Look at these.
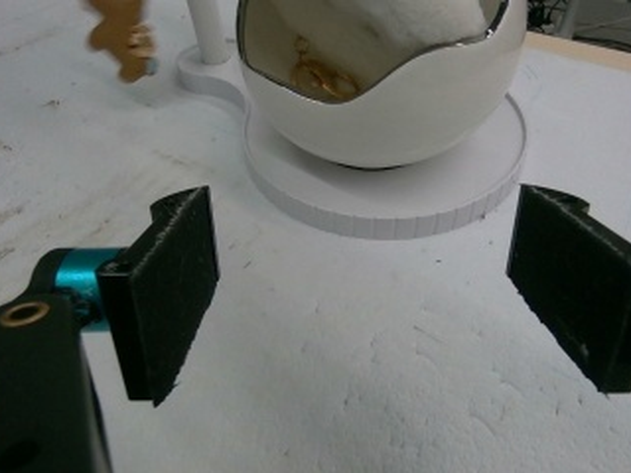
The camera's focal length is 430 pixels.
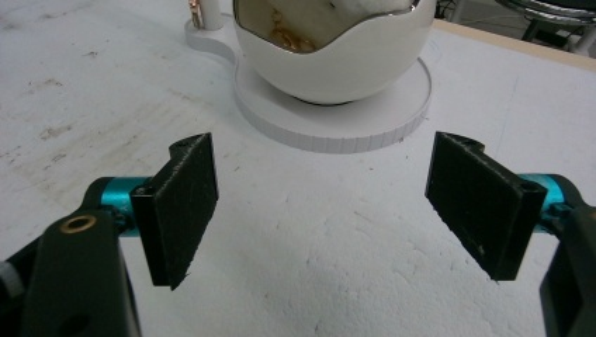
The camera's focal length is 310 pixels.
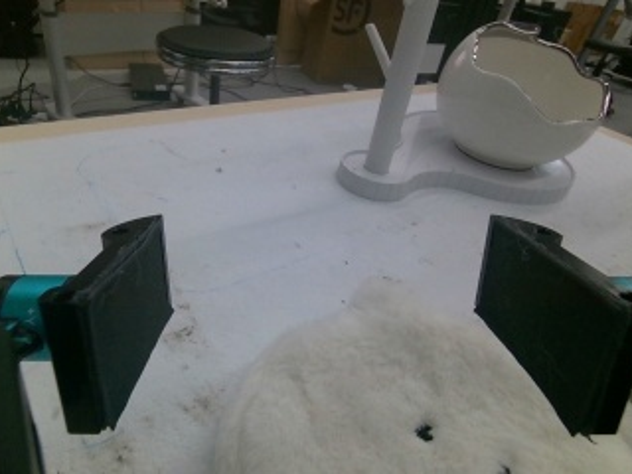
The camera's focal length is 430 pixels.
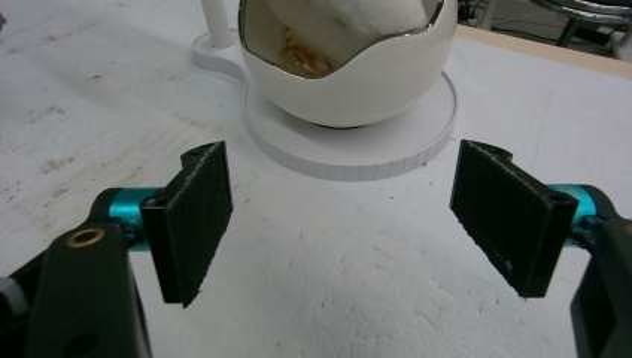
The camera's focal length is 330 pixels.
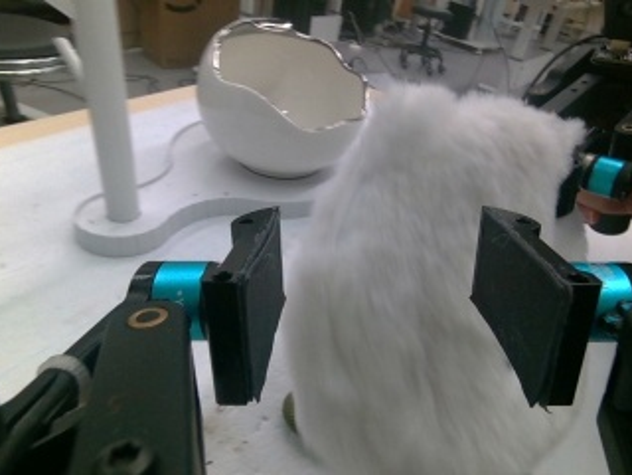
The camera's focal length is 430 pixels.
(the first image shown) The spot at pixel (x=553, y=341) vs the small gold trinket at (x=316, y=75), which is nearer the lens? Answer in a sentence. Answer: The spot at pixel (x=553, y=341) is nearer the lens.
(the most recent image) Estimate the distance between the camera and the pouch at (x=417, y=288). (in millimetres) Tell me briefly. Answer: 146 mm.
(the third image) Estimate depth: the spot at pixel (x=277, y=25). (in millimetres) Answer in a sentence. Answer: That's 2700 mm.
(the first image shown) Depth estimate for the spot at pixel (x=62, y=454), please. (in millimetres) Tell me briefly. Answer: Roughly 46 mm from the viewpoint.
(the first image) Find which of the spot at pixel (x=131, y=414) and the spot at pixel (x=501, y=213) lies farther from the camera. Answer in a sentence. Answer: It would be the spot at pixel (x=501, y=213).
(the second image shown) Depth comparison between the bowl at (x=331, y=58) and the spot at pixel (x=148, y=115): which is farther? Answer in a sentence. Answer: It's the spot at pixel (x=148, y=115).
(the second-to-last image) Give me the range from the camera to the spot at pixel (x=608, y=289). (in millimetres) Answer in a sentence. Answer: The camera is 61 mm from the spot at pixel (x=608, y=289).
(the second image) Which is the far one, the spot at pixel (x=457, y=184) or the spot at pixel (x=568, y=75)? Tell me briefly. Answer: Looks like the spot at pixel (x=568, y=75).
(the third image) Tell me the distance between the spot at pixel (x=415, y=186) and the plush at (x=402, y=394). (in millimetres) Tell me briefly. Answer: About 199 mm.
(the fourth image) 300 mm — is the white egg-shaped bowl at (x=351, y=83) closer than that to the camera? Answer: Yes
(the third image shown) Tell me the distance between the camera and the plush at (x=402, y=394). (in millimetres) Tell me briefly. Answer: 195 mm from the camera.
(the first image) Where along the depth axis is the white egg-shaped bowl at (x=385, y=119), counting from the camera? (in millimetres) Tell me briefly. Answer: Roughly 173 mm from the viewpoint.
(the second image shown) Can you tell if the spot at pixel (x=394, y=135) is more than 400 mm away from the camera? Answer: No
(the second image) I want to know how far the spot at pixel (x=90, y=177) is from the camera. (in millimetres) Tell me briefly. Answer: 202 mm, roughly.
